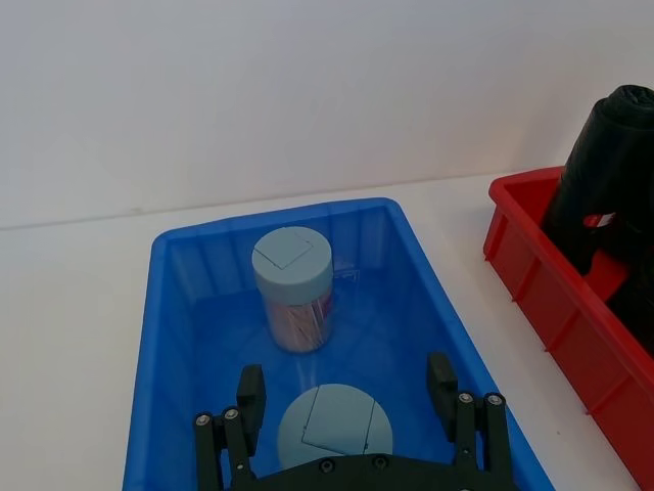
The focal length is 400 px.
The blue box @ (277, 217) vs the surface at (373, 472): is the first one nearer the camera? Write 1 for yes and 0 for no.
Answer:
0
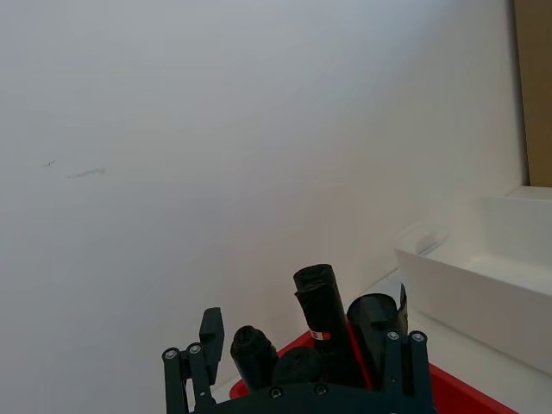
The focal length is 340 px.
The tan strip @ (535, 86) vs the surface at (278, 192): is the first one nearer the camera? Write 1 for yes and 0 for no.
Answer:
0
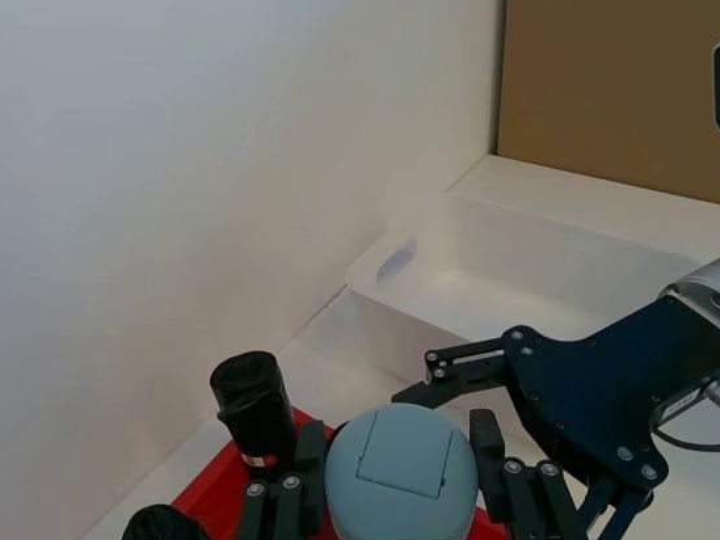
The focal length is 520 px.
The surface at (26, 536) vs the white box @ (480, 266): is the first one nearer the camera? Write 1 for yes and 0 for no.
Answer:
1
